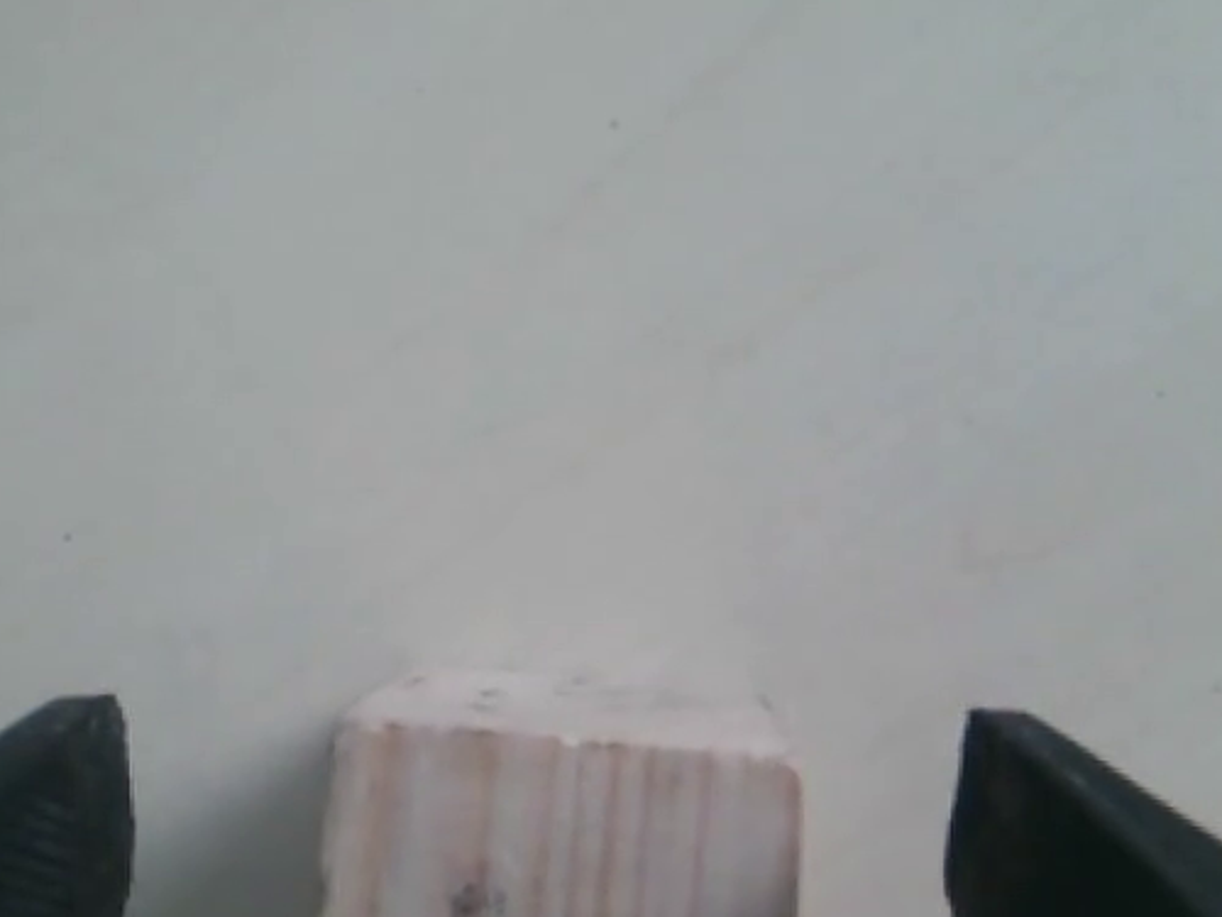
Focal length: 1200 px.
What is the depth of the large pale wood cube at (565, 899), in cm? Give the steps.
True size ≈ 4.5 cm
Edge pixels: (328, 889), (794, 910)
Apparent size = √((794 - 328)² + (910 - 889)²) = 466 px
Depth = focal length · true size / apparent size = 1200 · 4.5 / 466 = 11.6 cm
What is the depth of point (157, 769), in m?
0.172
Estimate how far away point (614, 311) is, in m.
0.168
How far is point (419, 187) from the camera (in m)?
0.172
